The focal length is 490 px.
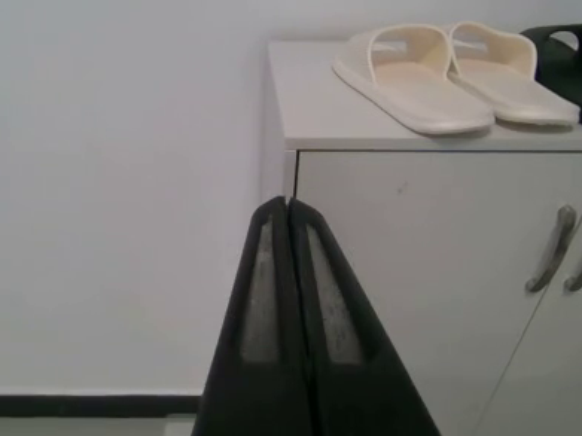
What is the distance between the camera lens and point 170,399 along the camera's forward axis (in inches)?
31.18

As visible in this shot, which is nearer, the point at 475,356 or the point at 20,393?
the point at 475,356

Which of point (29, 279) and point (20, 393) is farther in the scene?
point (20, 393)

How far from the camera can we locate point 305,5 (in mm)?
498

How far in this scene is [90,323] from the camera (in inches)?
27.03

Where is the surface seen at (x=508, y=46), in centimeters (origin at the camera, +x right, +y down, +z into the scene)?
(16.9, -13.4, 40.1)

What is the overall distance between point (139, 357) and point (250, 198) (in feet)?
1.104

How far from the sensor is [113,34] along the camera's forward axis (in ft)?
1.595

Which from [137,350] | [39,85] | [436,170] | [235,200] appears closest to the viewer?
[436,170]

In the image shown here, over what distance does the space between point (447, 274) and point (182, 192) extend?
1.091 feet

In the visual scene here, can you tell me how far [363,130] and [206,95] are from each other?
0.267m

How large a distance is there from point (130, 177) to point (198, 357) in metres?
0.328

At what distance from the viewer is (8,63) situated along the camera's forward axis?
1.591 feet

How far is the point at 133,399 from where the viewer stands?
77.8cm

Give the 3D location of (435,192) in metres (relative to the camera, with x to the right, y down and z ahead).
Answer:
(0.095, -0.017, 0.337)

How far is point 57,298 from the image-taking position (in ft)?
2.149

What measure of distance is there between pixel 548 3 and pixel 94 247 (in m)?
0.591

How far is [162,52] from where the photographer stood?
501 mm

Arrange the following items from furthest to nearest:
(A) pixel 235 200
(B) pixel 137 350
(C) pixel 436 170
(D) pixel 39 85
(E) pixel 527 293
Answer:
(B) pixel 137 350, (A) pixel 235 200, (D) pixel 39 85, (E) pixel 527 293, (C) pixel 436 170

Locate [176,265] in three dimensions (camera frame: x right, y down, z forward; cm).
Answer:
(-15.7, 6.5, 64.6)

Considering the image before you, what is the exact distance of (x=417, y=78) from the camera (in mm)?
374

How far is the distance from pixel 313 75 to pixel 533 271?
23.3 cm

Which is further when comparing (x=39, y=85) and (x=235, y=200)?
(x=235, y=200)
